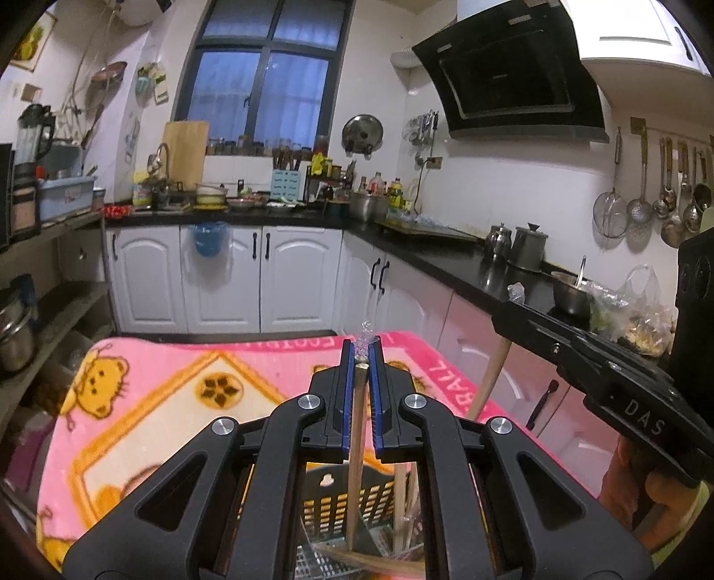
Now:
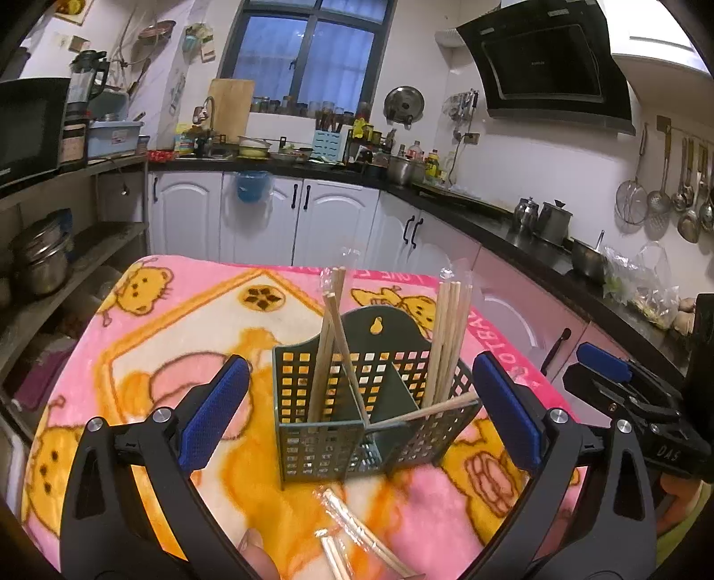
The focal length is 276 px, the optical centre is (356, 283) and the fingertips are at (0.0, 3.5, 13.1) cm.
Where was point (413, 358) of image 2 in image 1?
[376, 490]
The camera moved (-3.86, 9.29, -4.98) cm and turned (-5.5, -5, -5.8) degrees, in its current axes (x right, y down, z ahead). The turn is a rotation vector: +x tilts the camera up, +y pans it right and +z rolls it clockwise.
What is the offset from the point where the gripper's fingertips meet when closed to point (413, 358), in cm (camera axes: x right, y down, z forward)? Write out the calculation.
Same point in image 1: (376, 490)
Lens distortion: too large to triangulate
Estimated depth ≈ 26.5 cm
Right of the camera ≈ 5.7 cm
Down from the camera ≈ 7.5 cm
From the fingertips = (right, down, depth) - fingertips = (5.7, 7.5, 26.5) - (0.0, 3.5, 13.1) = (5.7, 4.0, 13.4) cm
Is that point where the fingertips would close? no
